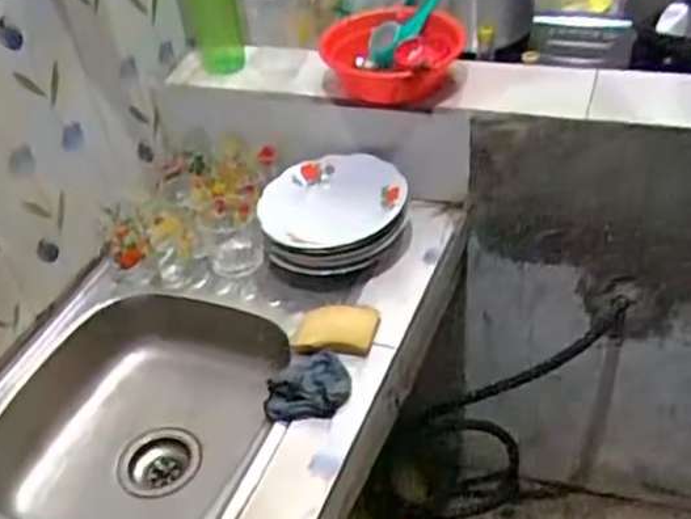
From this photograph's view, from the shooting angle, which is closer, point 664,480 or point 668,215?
point 668,215

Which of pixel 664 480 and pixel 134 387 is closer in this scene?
pixel 134 387

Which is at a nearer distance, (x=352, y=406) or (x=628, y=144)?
(x=352, y=406)

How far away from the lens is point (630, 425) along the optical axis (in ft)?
4.741

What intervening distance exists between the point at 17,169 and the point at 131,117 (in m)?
0.219

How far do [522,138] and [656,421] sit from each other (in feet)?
2.111

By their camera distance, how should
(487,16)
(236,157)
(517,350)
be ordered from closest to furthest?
1. (236,157)
2. (517,350)
3. (487,16)

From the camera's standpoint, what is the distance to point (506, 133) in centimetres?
109.7

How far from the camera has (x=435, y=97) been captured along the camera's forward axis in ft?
3.867

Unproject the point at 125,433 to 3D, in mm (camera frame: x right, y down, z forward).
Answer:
(-295, 233, 1065)

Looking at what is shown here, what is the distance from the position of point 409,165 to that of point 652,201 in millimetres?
354

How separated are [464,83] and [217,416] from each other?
1.886 ft

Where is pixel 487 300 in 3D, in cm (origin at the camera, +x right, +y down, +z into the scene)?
(23.3, 6.8, 131.7)

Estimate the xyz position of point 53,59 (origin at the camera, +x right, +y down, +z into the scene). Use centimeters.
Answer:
(-36.9, -25.1, 104.3)

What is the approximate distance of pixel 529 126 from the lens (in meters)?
1.091

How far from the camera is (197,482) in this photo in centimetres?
103.9

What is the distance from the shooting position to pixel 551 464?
60.50 inches

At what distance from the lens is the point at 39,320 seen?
108.6cm

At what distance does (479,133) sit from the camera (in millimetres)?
1122

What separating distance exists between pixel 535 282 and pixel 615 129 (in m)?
0.306

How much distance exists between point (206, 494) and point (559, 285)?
25.61 inches

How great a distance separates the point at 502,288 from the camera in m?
1.305

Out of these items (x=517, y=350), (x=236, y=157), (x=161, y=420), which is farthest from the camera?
(x=517, y=350)
